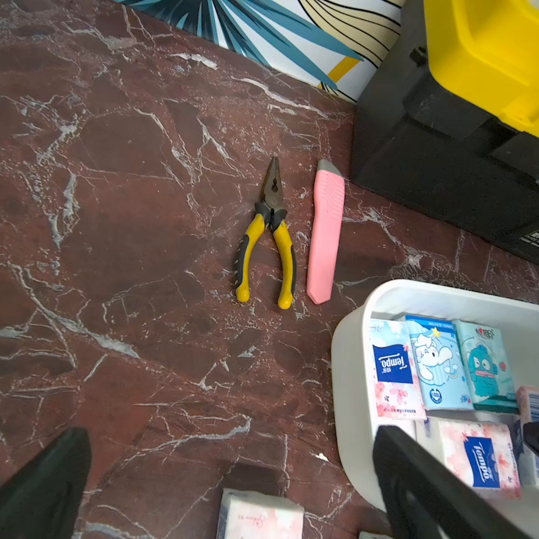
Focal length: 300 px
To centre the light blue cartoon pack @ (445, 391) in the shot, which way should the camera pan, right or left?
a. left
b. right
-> b
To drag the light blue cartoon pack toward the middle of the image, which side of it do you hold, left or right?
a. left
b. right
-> a
